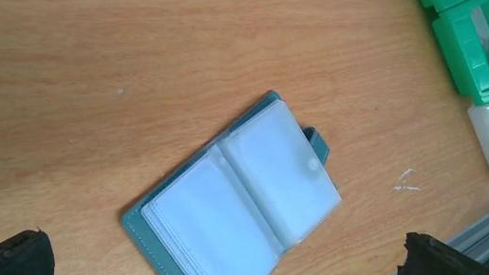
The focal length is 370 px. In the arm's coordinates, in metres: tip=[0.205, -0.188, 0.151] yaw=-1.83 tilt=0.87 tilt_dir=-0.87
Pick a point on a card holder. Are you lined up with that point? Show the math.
Card holder: pixel (236, 211)
Spot straight below the gripper: (87, 226)
Gap right in the picture ≈ 0.096 m
Gap up in the picture ≈ 0.009 m
Picture right, in the arm's axes = (cos(yaw), sin(yaw)) = (cos(-1.83), sin(-1.83)) = (-0.256, -0.967)
Picture up, in the arm's axes = (-sin(yaw), cos(yaw)) = (0.967, -0.256)
Move = gap right × picture right + gap up × picture up = 0.096 × (-0.256, -0.967) + 0.009 × (0.967, -0.256) = (-0.016, -0.095) m
Target = tip + move = (0.205, -0.188) + (-0.016, -0.095) = (0.189, -0.283) m
Length of the move = √((-0.016)² + (-0.095)²) = 0.096 m
Lined up (within 0.02 m)? 0.096 ≥ 0.02, so no
